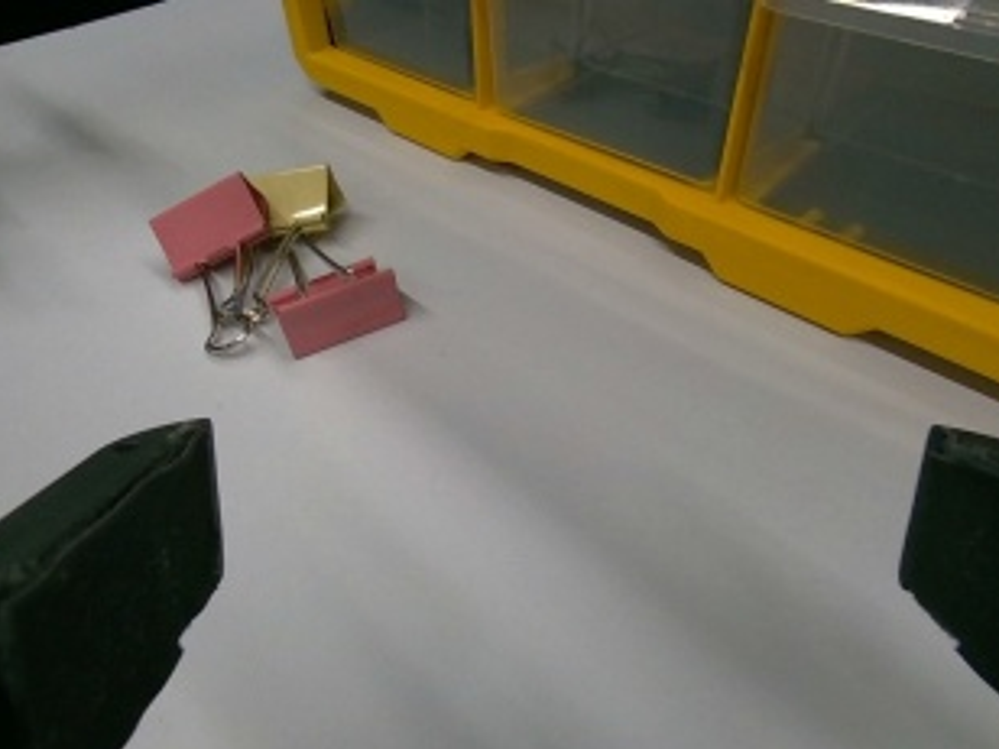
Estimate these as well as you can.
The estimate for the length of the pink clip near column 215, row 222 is 0.04m.
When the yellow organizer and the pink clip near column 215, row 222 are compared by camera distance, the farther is the pink clip.
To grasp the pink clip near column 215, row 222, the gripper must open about 0.03m.
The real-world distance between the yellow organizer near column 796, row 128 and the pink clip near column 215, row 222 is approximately 0.21m.
